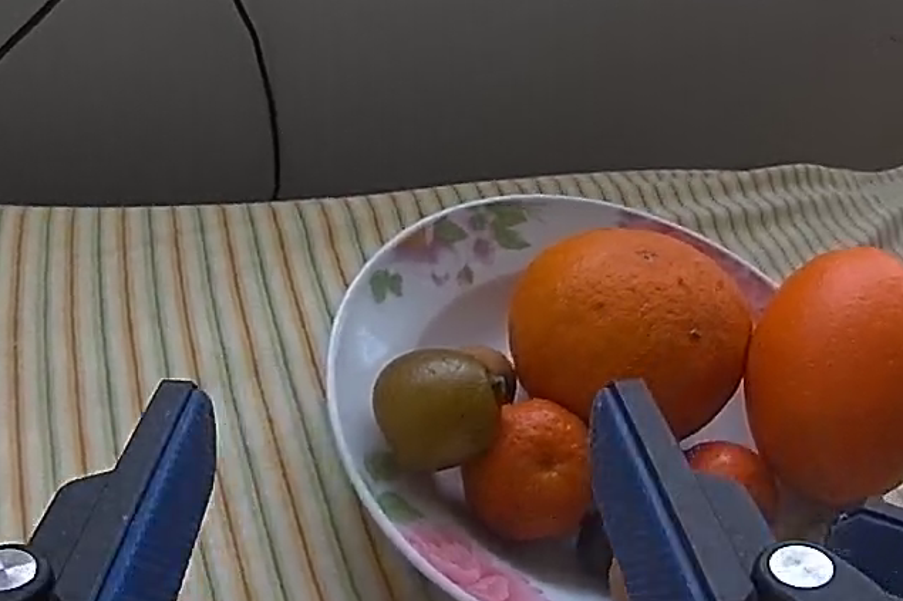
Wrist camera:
**Looking at the greenish-brown round fruit located at (431, 399), how wide is it? Reply in plain English.**
Around 32 millimetres, I'd say.

